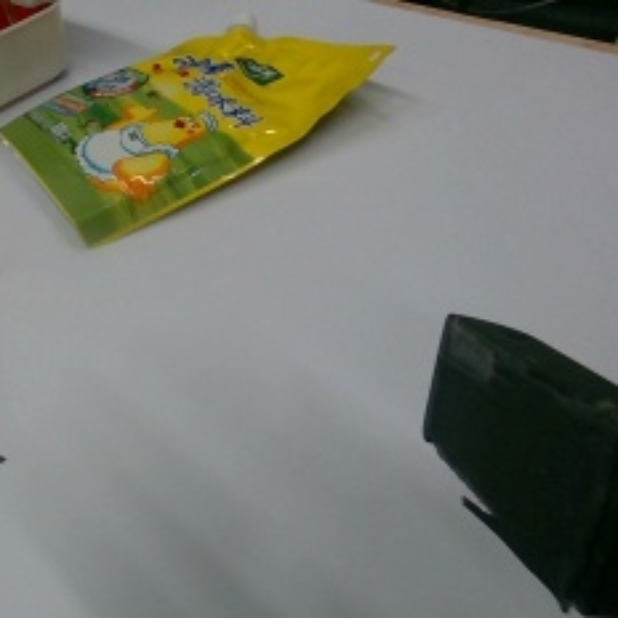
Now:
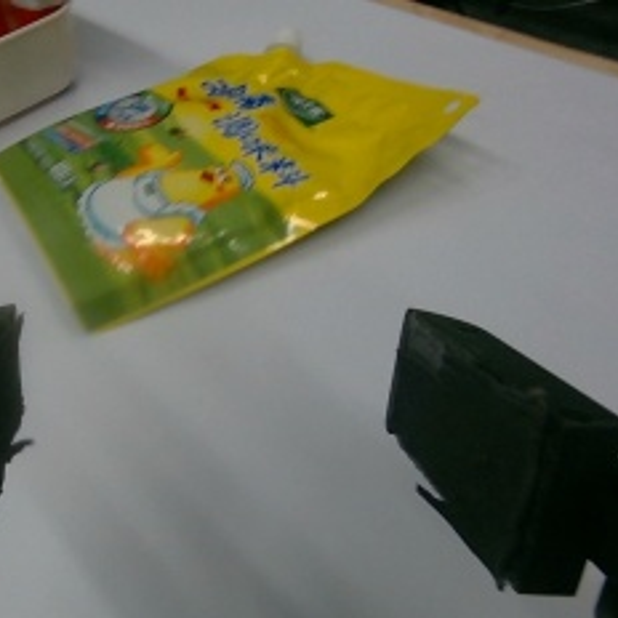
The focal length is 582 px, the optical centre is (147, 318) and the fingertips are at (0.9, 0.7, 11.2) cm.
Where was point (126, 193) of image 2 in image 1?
[114, 140]
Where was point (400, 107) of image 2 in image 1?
[336, 63]
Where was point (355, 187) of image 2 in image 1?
[300, 124]
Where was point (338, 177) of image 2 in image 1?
[286, 118]
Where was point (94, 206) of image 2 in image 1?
[88, 151]
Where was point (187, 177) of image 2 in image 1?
[163, 125]
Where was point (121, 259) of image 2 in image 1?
[111, 188]
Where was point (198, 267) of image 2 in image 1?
[175, 190]
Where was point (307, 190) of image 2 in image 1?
[261, 128]
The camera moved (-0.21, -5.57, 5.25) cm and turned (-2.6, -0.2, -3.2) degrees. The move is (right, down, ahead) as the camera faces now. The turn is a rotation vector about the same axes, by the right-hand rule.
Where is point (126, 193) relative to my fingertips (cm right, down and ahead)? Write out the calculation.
Same point in image 1: (114, 140)
Lens distortion: small
Without the rotation = (114, 140) rotated by (2.6, 0.2, 3.2) degrees = (126, 109)
Parallax in y = 109 − 193 = -84 px
Pixels from centre = 109 − 318 = -209 px
Depth = (focal length × move down − pixels from centre × move ahead) / parallax = (582 × (-5.57) − (-209) × 5.25) / (-84) = (-3241.74 − (-1097.25)) / (-84) = -2144.49 / (-84) = 25.5 cm
Right of the camera = (x − centre x) × depth / focal length = (126 − 147) × 25.5 / 582 = -0.9 cm
Down from the camera = (y − centre y) × depth / focal length = (193 − 318) × 25.5 / 582 = -5.5 cm
From the fingertips = (right, down, depth) − fingertips = (-0.9, -5.5, 25.5) − (0.9, 0.7, 11.2) = (-1.8, -6.2, 14.3) cm
Would the fingertips close on that exact spot? no
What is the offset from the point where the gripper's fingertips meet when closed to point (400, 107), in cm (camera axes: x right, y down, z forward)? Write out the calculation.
Same point in image 1: (336, 63)
Lens distortion: small
Without the rotation = (336, 63) rotated by (2.6, 0.2, 3.2) degrees = (357, 42)
Parallax in y = 42 − 107 = -65 px
Pixels from centre = 42 − 318 = -276 px
Depth = (focal length × move down − pixels from centre × move ahead) / parallax = (582 × (-5.57) − (-276) × 5.25) / (-65) = (-3241.74 − (-1449)) / (-65) = -1792.74 / (-65) = 27.6 cm
Right of the camera ≈ 12.1 cm
Down from the camera ≈ -10.1 cm
From the fingertips = (right, down, depth) − fingertips = (12.1, -10.1, 27.6) − (0.9, 0.7, 11.2) = (11.2, -10.8, 16.4) cm
Would the fingertips close on that exact spot? no
